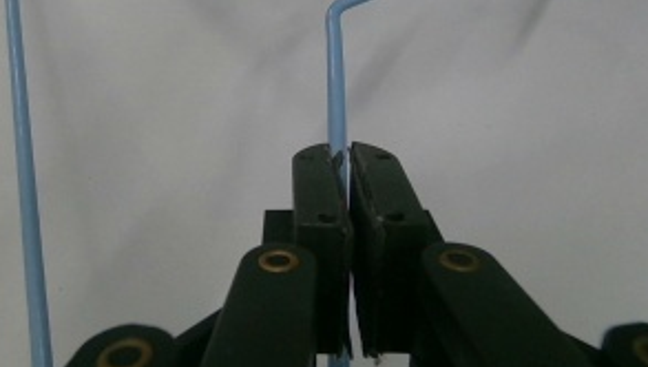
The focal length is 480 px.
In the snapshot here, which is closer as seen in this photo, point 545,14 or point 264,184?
point 264,184

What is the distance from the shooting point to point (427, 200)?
161 millimetres

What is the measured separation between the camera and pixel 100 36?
182 millimetres

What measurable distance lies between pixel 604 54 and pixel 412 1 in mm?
72

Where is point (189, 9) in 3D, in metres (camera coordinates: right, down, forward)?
(-0.054, -0.070, 0.186)

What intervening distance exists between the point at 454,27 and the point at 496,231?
0.256 feet

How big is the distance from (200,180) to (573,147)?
0.418ft

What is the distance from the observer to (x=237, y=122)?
170 millimetres

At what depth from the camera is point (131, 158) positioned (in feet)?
0.545

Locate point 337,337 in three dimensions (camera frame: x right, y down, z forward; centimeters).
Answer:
(0.2, 2.5, 7.9)

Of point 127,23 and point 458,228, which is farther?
point 127,23

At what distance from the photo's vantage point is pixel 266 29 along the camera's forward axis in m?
0.182

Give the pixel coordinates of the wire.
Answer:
(335, 67)

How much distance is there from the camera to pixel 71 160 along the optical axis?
0.166 m

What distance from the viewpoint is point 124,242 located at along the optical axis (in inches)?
6.17

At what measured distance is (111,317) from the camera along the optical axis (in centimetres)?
14.9

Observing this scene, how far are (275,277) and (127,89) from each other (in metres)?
0.137
